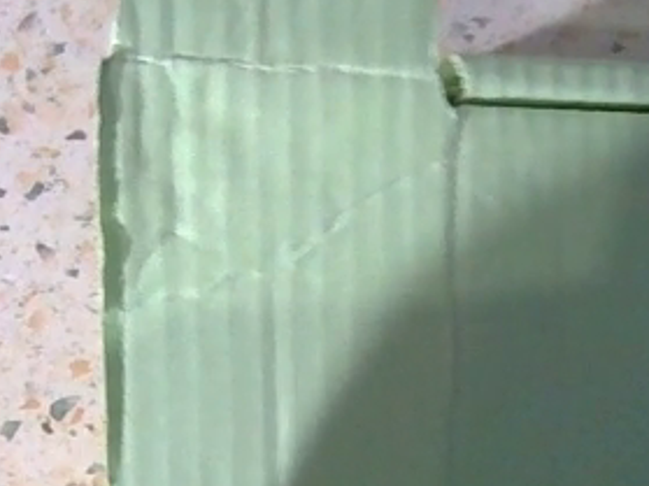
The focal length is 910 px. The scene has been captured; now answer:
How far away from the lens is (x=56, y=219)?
143mm

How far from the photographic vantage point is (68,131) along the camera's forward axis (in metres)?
0.143

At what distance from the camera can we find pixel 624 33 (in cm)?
15.6

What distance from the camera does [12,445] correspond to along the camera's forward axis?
5.60 inches

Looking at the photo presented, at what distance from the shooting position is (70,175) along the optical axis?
0.143 m

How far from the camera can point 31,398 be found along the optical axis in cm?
14.2

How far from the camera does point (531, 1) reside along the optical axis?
0.504 feet

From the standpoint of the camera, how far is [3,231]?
0.142 meters

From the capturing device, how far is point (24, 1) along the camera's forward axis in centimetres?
14.2
